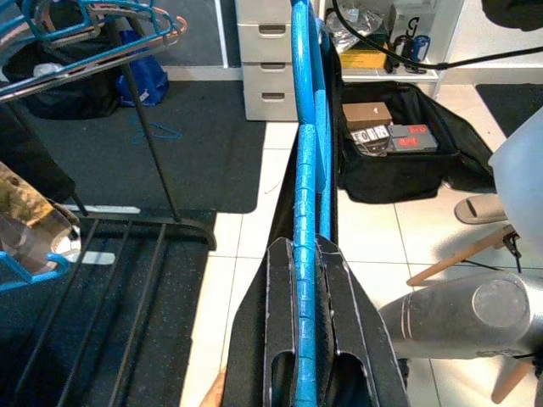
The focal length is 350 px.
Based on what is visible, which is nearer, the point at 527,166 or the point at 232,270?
the point at 527,166

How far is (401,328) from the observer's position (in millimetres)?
445

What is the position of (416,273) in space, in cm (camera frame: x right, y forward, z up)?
(45.2, 109.8, -22.4)

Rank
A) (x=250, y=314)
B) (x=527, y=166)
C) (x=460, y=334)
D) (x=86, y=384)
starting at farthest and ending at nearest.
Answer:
1. (x=86, y=384)
2. (x=527, y=166)
3. (x=460, y=334)
4. (x=250, y=314)

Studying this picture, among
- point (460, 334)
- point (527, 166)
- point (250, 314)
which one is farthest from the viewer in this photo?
point (527, 166)

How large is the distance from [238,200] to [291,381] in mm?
1246

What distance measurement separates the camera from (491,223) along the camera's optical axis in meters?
1.228

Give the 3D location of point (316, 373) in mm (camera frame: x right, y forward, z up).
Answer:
(8, 67, -33)

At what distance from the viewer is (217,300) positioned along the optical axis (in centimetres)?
102.7

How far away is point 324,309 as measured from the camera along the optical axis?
0.244 ft

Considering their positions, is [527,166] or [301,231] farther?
[527,166]

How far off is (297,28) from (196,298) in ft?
3.245

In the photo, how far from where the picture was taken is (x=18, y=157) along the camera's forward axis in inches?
16.55

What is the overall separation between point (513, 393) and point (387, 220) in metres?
0.612

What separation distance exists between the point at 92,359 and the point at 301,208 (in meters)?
0.997

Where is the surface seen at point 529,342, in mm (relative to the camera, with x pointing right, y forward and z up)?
(248, 333, -136)

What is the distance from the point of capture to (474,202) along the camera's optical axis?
1245 millimetres

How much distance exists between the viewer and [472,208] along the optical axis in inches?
48.68

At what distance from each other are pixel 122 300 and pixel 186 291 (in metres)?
0.182

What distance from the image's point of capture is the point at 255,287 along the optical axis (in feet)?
0.269

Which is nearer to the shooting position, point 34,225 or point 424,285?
point 34,225

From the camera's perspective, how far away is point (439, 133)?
1.348m
